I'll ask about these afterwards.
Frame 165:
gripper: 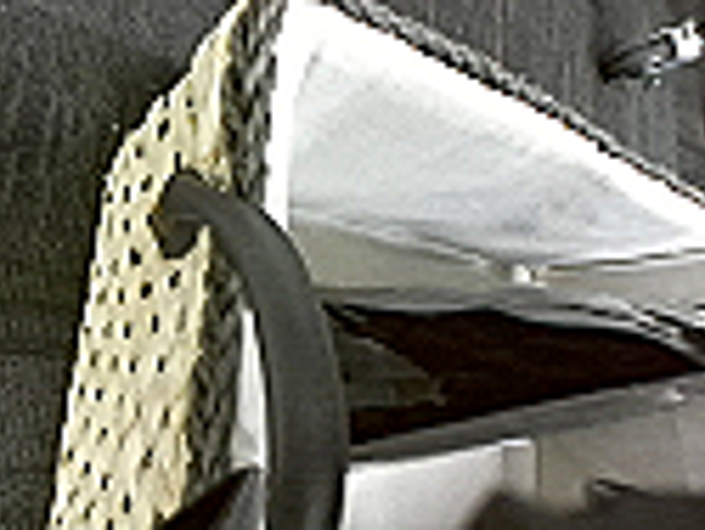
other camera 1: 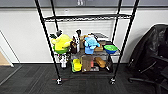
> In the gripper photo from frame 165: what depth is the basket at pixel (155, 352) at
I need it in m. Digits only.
0.164
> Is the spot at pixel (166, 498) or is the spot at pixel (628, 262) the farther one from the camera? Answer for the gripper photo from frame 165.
spot at pixel (628, 262)
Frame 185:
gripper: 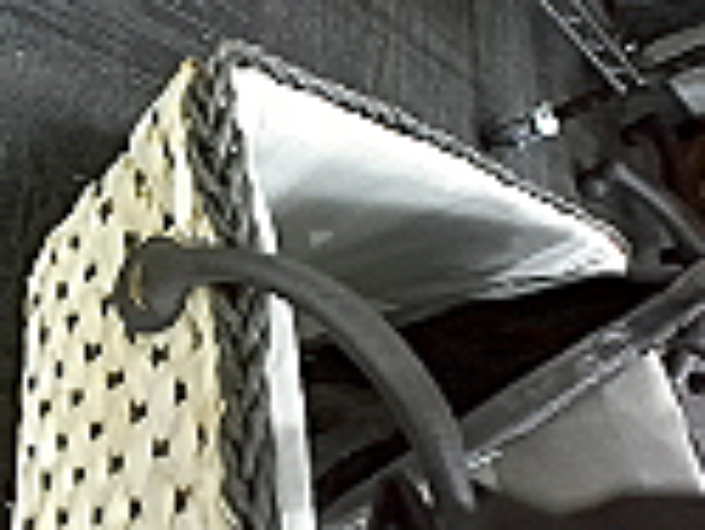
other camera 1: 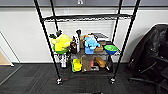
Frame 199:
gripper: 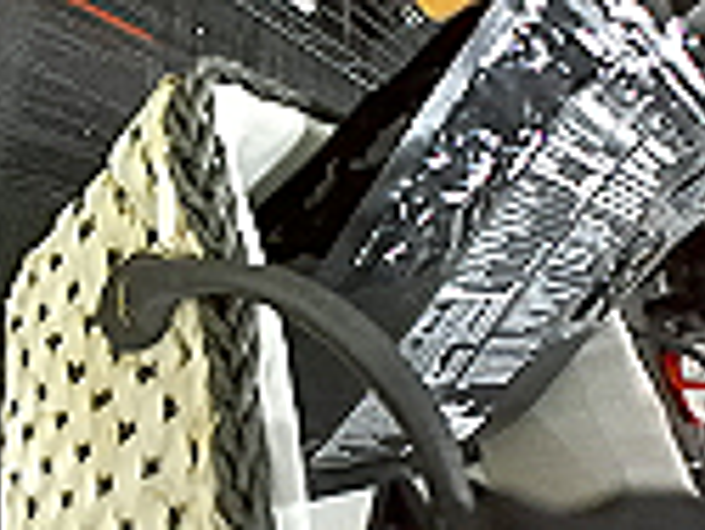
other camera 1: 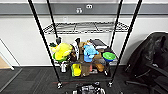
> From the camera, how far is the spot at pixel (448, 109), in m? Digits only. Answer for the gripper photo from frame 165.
0.206
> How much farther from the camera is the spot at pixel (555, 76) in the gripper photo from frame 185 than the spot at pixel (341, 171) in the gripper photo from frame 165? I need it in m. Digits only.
0.840
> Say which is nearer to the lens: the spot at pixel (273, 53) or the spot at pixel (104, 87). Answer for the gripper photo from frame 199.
spot at pixel (104, 87)
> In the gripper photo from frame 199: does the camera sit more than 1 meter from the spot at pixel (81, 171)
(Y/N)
N
